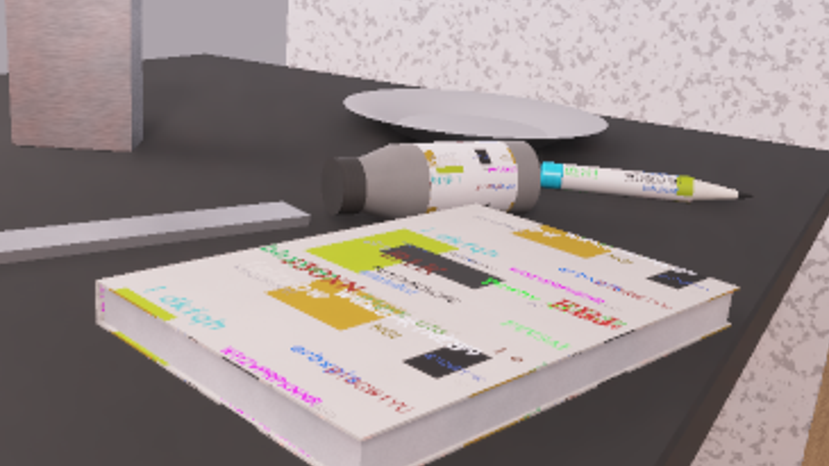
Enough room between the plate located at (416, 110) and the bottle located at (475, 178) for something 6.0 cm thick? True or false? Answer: true
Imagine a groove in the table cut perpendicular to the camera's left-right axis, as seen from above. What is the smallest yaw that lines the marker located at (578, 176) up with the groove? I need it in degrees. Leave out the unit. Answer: 85
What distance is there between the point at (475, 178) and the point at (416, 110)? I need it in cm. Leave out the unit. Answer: 32.6
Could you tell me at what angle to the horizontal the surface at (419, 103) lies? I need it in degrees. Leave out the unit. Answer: 17
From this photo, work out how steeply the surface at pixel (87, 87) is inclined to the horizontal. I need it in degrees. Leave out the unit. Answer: 90
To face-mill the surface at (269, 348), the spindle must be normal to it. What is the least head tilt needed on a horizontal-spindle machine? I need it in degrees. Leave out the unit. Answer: 90
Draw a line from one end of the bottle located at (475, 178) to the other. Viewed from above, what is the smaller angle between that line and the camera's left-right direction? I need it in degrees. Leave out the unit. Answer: 27
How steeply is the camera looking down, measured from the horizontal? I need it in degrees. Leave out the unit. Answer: 17
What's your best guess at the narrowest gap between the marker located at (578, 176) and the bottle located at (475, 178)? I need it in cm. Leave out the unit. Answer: 5.4
